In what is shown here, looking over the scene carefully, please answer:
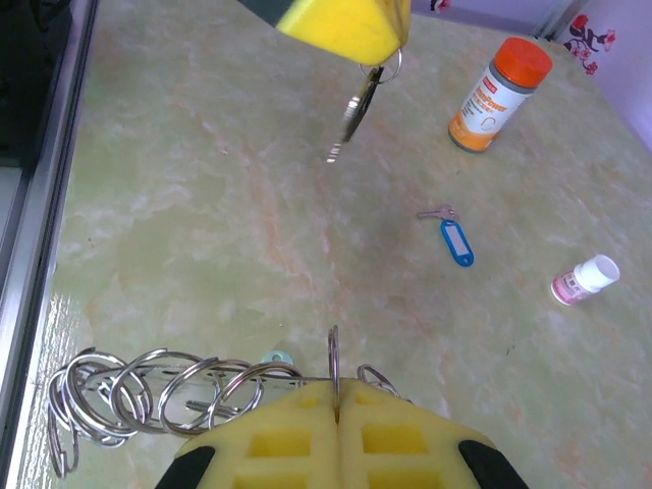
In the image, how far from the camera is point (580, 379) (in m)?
0.329

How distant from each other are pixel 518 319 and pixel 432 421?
312 mm

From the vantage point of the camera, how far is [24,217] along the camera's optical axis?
0.274m

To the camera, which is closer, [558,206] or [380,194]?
[380,194]

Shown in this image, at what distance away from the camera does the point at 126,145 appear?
324 millimetres

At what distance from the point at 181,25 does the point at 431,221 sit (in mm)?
336

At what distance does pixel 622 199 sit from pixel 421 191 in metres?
0.288

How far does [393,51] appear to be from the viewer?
13.9 cm

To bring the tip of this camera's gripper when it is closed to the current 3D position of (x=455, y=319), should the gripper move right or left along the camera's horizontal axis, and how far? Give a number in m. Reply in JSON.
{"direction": "right", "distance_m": 0.103}

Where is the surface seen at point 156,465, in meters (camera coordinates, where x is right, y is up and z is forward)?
(-0.097, -0.123, 0.220)

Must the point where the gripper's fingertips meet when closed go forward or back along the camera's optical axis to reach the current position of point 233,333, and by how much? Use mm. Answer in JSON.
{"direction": "forward", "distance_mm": 177}

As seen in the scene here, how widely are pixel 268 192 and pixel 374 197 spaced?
0.099m

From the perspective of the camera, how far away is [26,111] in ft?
1.007

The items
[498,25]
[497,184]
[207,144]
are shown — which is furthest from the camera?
[498,25]

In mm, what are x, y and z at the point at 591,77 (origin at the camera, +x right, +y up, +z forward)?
(431, 275, 644)

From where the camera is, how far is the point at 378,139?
415 mm

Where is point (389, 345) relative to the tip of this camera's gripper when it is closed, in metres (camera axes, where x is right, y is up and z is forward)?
(0.044, -0.039, 0.204)

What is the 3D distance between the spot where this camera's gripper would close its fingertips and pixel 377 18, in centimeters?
11.5

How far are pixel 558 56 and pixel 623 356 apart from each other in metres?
0.521

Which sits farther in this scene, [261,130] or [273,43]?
[273,43]

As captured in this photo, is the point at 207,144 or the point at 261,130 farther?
the point at 261,130

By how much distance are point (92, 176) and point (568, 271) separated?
1.350 feet

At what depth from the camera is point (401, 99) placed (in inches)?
18.26

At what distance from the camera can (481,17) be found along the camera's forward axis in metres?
0.707

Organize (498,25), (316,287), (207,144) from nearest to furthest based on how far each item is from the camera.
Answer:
(316,287) → (207,144) → (498,25)

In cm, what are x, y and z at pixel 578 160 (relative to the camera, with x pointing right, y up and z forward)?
(31.9, 10.9, 50.3)

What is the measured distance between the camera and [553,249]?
402 mm
